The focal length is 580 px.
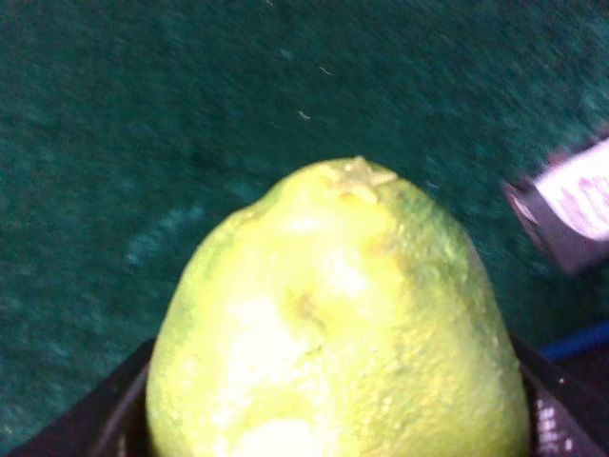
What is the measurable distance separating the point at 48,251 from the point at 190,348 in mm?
275

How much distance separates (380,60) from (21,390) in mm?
277

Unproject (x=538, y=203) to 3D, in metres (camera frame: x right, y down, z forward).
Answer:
(0.099, -0.011, 0.250)

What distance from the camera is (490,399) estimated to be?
0.078m

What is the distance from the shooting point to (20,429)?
35.1 cm

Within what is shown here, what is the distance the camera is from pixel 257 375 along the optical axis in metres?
0.074

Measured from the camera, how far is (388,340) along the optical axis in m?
0.074

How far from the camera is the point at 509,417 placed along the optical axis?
0.079 metres

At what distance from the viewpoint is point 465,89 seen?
28.2 cm

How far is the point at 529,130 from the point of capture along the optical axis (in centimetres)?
28.3

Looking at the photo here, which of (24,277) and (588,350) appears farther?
(24,277)

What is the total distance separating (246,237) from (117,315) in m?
0.267

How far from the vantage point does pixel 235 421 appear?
0.241 feet

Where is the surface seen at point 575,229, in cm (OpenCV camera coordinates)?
(11.4, 0.0, 24.9)

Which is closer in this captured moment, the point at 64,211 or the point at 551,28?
the point at 551,28

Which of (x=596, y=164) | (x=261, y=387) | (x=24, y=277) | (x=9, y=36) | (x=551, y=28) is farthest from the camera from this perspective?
(x=24, y=277)

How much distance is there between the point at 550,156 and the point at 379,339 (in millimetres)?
242

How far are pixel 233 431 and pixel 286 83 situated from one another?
9.37 inches

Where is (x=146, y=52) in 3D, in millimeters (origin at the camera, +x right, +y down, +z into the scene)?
(-81, -89, 294)

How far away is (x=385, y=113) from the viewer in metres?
0.288

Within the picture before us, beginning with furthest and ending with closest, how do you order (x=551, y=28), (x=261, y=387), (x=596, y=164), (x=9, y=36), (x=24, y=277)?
(x=24, y=277) → (x=9, y=36) → (x=551, y=28) → (x=596, y=164) → (x=261, y=387)

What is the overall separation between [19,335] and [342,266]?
1.033 ft

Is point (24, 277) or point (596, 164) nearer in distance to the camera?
point (596, 164)
